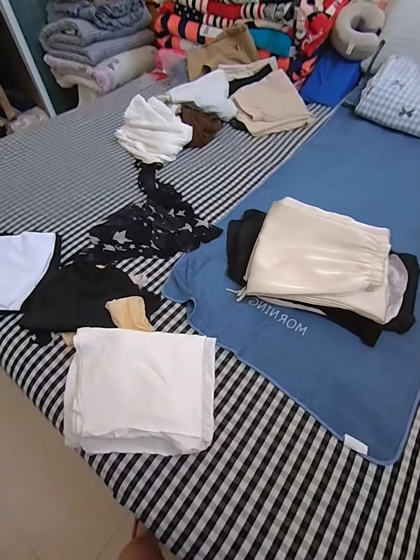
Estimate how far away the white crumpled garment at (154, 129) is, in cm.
120.6
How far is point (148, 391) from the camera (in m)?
0.560
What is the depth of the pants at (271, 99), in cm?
133.3
